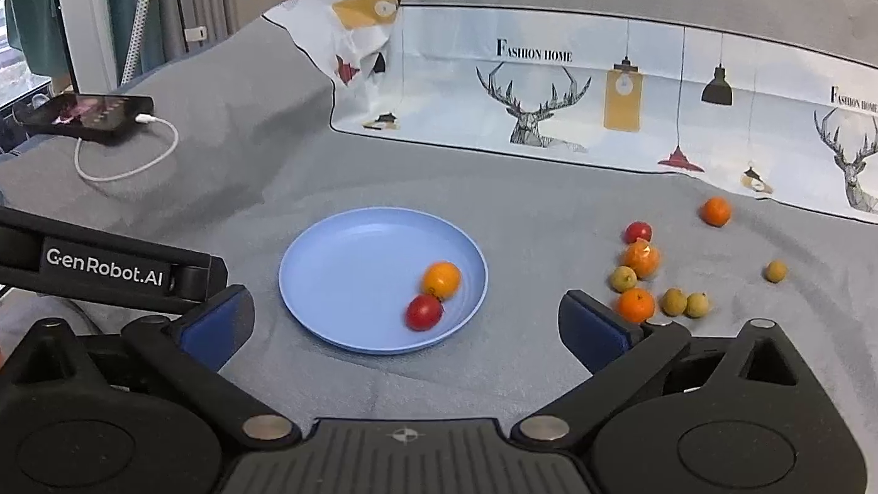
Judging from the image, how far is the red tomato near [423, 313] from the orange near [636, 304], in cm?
19.8
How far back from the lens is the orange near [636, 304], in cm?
39.0
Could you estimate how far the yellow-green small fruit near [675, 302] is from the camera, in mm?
400
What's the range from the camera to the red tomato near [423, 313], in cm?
39.6
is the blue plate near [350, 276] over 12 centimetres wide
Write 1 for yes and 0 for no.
1
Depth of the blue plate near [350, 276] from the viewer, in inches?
18.0
